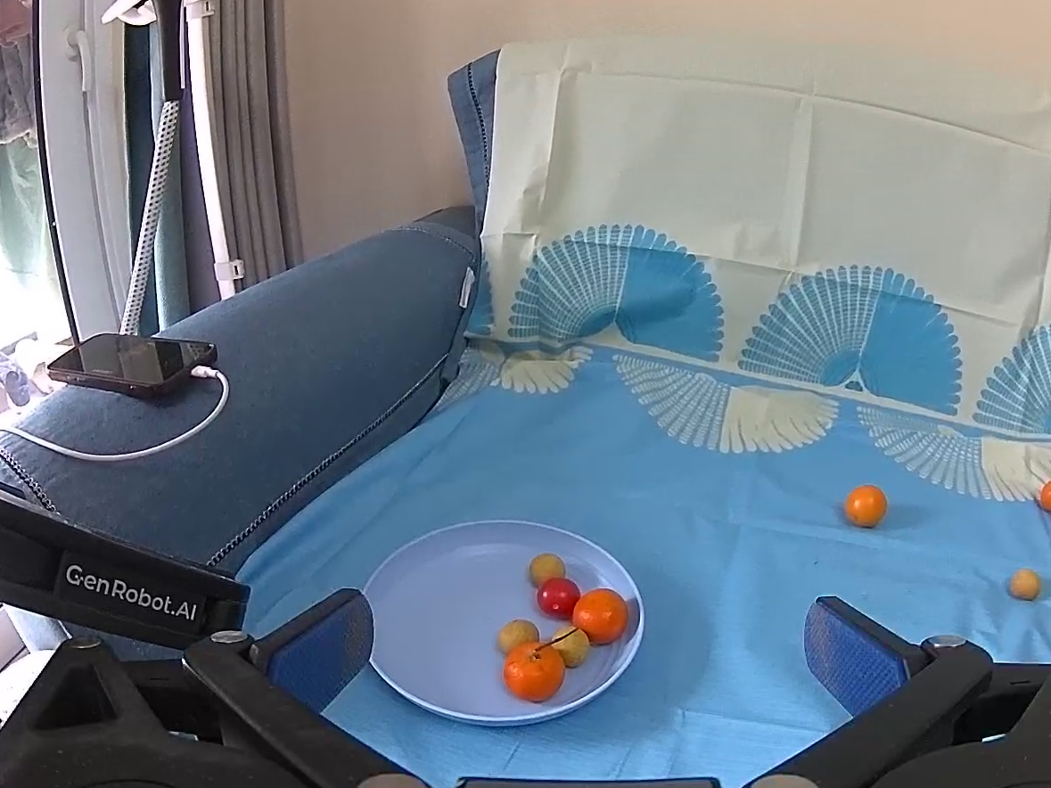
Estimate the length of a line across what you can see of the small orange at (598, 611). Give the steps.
Real size ≈ 3.8 cm
Endpoints: (582, 596), (622, 634)
Size in the image = √((622 − 582)² + (634 − 596)²) = 55 px
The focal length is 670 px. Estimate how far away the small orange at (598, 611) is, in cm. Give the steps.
Depth = focal length × real size ÷ size in the image = 670 × 3.8 ÷ 55 = 46.3 cm
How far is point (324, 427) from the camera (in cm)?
57.9
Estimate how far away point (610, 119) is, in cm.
74.0
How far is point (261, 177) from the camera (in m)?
1.000
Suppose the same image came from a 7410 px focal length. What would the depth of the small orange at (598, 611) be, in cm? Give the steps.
Depth = focal length × real size ÷ size in the image = 7410 × 3.8 ÷ 55 = 512.0 cm
